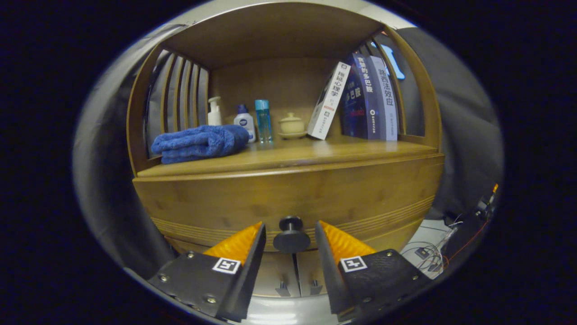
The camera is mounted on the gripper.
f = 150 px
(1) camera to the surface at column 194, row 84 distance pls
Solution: Roughly 31.5 cm from the viewpoint.
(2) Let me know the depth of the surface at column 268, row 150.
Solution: The camera is 23.4 cm from the surface at column 268, row 150.
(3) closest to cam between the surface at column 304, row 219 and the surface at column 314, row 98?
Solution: The surface at column 304, row 219, it seems.
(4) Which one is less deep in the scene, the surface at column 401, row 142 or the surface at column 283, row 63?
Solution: Going with the surface at column 401, row 142.
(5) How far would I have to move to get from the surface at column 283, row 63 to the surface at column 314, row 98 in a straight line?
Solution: The distance is about 20.0 cm.
